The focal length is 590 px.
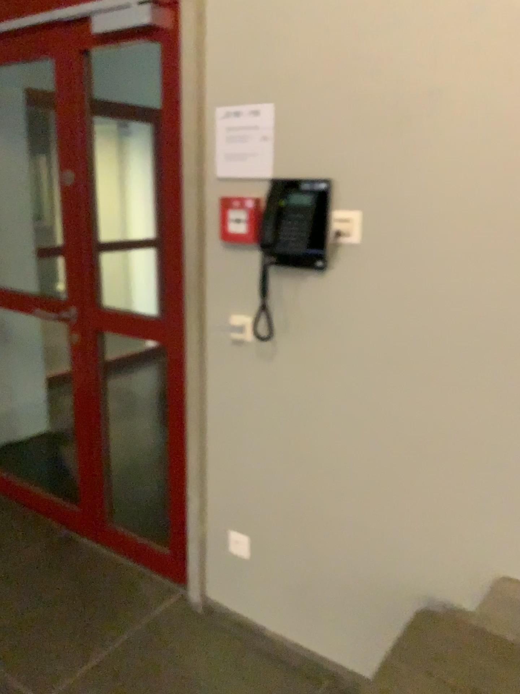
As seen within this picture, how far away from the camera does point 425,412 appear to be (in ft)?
5.29

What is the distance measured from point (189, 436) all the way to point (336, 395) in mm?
618

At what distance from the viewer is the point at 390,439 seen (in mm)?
1688

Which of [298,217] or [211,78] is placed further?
[211,78]

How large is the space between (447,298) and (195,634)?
151 cm

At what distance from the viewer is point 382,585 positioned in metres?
1.80

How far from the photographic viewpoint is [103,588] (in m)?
2.37

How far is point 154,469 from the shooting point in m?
3.44

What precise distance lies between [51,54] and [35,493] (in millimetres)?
2048

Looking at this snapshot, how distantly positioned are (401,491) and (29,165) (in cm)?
284

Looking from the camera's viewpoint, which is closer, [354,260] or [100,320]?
[354,260]

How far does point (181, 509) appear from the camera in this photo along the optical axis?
2.21 m

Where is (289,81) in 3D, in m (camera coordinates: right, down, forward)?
(0.09, -0.72, 1.64)

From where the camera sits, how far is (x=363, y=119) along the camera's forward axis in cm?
154

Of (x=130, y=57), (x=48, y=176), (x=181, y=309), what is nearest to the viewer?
(x=181, y=309)

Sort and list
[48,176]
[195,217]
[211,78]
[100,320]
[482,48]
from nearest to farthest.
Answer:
[482,48] → [211,78] → [195,217] → [100,320] → [48,176]

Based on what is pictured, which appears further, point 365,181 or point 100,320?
point 100,320

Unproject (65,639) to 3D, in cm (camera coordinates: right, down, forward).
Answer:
(-69, 107, 210)

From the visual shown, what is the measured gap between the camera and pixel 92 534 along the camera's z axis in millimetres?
2658

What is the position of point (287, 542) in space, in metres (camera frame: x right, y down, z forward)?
(0.10, 0.68, 1.99)

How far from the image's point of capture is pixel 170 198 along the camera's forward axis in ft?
6.35

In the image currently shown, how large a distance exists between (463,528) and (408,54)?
48.9 inches

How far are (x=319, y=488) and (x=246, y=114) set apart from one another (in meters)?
1.17
